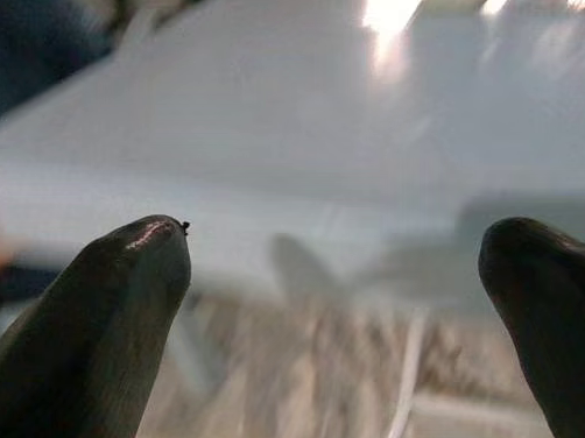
(1) Looking at this photo, what's the depth of the spot at (352, 357) in inches?
Solution: 37.1
(2) Taking depth into account, what's the distance between the spot at (357, 354) and the spot at (473, 18) in inches?
Solution: 29.1
(3) Find the distance between the spot at (387, 211) and the camera. I need it in inches.
Solution: 6.3
(4) Is it more than 3.7 inches from the camera to the spot at (182, 185)?
Solution: yes
